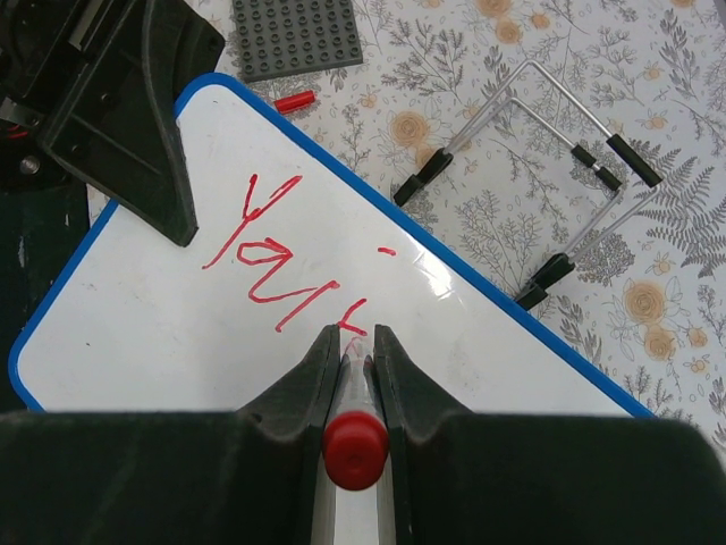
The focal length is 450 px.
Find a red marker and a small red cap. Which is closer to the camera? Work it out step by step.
Red marker: at (293, 102), depth ≈ 45.8 cm
Small red cap: at (356, 437), depth ≈ 6.9 cm
Depths: 6.9 < 45.8
Closer: small red cap
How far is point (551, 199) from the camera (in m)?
0.447
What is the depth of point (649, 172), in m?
0.346
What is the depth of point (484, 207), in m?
0.446
